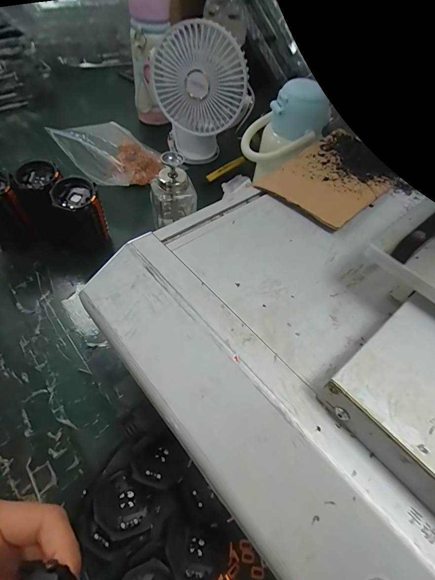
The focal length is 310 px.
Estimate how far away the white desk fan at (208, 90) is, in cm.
51.7
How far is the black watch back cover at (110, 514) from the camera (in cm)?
23.4
